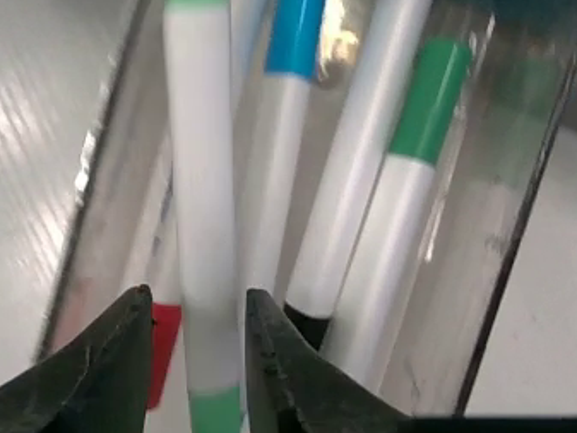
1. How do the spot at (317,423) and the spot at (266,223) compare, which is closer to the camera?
the spot at (317,423)
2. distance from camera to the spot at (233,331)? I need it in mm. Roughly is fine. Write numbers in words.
one hundred sixty-six millimetres
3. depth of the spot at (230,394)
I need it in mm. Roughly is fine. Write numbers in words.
one hundred sixty-eight millimetres
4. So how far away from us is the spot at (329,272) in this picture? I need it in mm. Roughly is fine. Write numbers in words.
one hundred sixty-eight millimetres
